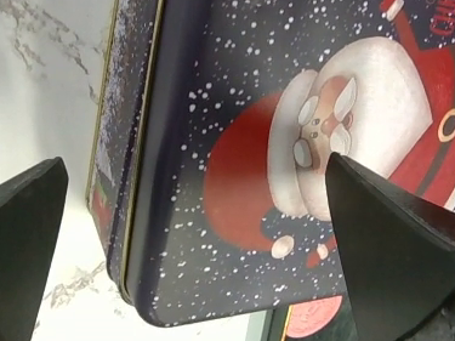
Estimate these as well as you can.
<question>How far left or right of the fingertips is the pink cookie, in metres? Leave out the unit. Count right as positive.</question>
<answer>+0.078</answer>
<question>Give the along-axis distance from the fingertip plane to the pink cookie. Use metres. Leave out the unit.</question>
<answer>0.008</answer>
